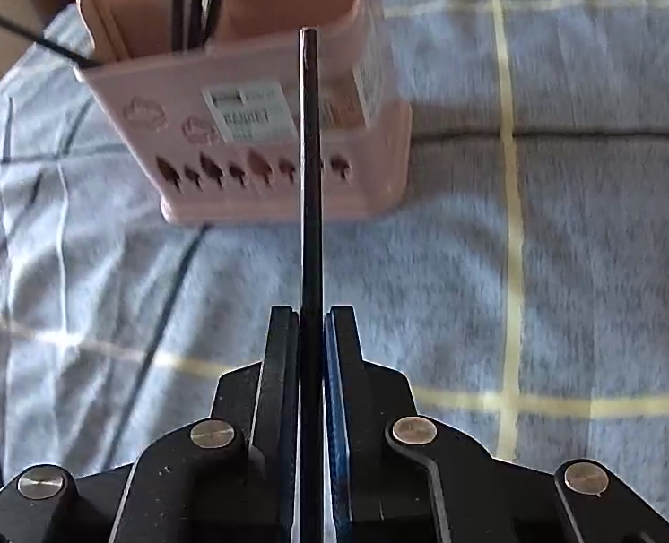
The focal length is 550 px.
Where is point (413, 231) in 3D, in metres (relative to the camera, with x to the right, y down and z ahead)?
(0.039, -0.019, 0.271)

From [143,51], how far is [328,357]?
235 millimetres

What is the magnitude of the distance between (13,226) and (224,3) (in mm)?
239

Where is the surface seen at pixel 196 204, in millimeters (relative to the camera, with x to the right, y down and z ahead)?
(-79, -38, 310)

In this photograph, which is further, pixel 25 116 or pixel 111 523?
pixel 25 116

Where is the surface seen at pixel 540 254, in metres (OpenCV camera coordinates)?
(0.095, -0.005, 0.242)

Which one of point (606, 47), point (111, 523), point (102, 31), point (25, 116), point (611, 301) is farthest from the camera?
point (25, 116)

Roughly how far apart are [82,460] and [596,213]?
27.5cm

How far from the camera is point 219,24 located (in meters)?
0.245

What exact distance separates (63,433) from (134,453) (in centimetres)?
4.5

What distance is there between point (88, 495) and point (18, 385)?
24.3 cm

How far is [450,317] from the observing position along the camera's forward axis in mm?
238

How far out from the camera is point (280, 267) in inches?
11.01

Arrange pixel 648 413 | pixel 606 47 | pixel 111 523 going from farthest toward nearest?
1. pixel 606 47
2. pixel 648 413
3. pixel 111 523

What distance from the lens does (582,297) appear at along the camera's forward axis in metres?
0.224

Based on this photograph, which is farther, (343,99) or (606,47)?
(606,47)

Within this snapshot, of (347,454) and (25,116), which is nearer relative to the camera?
(347,454)

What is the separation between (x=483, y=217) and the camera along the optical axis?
265 mm

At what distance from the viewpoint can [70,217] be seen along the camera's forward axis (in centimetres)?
34.4

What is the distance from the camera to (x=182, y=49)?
0.225 meters

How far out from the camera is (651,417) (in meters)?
0.186

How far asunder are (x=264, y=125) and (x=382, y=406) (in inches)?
7.45

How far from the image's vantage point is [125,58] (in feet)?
0.890
